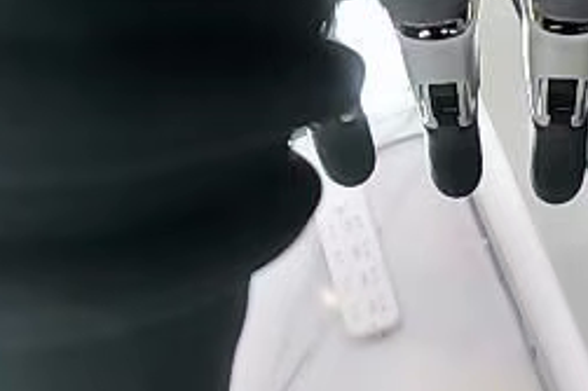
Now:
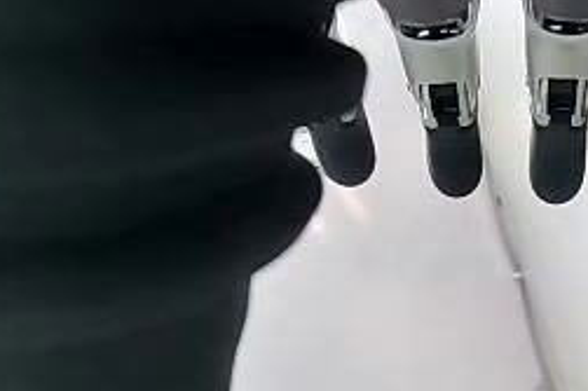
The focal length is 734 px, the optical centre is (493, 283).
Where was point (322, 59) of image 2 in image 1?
on the gripper
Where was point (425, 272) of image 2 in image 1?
out of view
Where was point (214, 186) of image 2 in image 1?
on the gripper
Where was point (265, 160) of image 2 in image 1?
on the gripper
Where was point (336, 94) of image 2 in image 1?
on the gripper
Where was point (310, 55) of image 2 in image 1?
on the gripper
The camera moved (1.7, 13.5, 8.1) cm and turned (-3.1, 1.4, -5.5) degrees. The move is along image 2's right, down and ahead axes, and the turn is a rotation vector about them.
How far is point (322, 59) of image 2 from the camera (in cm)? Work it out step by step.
In image 1: it moves with the camera, so can't triangulate
Depth by eye ≈ 6.3 cm
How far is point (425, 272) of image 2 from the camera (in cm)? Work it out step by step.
In image 1: out of view, so can't triangulate
Depth by eye ≈ 81.1 cm
